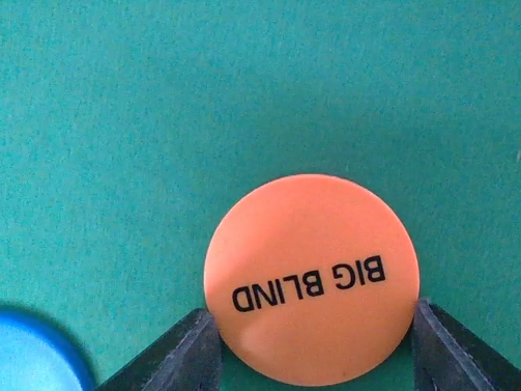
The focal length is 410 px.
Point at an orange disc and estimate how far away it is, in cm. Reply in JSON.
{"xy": [311, 267], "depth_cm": 8.8}
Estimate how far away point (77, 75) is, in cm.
8.9
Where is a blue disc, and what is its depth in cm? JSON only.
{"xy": [35, 374], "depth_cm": 9.2}
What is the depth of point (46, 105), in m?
0.09
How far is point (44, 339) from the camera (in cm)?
9.2
